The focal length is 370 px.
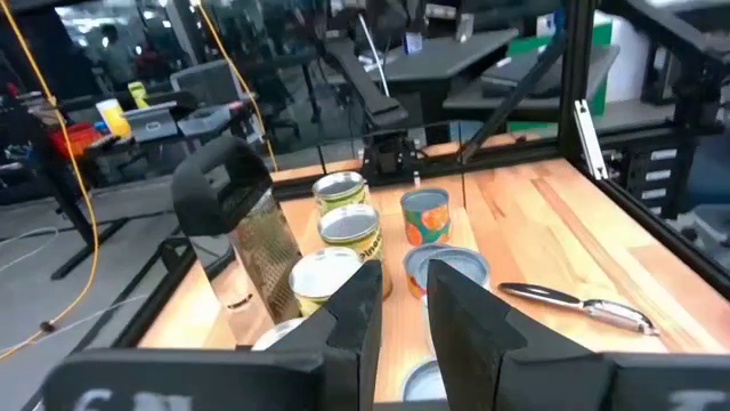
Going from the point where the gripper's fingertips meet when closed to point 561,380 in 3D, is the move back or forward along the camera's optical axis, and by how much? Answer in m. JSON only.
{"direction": "back", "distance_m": 0.066}

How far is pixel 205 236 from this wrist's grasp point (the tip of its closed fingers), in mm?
312

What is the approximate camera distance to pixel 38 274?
8.253 ft

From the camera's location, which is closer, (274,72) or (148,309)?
(148,309)

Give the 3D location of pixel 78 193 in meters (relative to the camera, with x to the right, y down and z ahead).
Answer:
(-2.002, -0.109, 2.523)

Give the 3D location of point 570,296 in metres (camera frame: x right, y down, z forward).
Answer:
(0.241, 0.103, 0.435)

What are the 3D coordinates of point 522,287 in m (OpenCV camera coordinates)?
(0.188, 0.094, 0.446)

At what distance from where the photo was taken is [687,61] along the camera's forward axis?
681mm

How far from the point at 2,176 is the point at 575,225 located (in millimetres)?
2904

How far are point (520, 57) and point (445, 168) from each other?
580mm

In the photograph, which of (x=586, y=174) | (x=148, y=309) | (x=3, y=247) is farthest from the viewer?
(x=3, y=247)

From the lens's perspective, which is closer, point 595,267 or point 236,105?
point 595,267

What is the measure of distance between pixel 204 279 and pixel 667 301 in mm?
635

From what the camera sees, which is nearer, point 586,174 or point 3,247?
point 586,174

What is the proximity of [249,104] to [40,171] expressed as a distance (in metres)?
1.237

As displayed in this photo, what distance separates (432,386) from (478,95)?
0.875 meters

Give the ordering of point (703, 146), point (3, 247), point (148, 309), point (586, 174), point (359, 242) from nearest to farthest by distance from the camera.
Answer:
point (359, 242), point (148, 309), point (586, 174), point (703, 146), point (3, 247)

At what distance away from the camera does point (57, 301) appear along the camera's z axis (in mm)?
2172

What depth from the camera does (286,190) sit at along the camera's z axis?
32.57 inches

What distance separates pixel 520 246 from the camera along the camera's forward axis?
0.532 m

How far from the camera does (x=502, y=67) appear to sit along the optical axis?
1042 mm

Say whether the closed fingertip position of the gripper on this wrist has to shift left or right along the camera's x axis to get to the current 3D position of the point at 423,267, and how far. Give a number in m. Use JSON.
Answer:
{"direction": "right", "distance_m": 0.047}

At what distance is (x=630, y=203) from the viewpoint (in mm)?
565

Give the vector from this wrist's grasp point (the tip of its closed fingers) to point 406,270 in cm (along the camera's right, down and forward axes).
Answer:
(3.3, 4.9, 30.8)

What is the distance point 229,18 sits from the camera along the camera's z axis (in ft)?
10.547

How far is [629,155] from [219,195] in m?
0.765

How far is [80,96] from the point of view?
3.306m
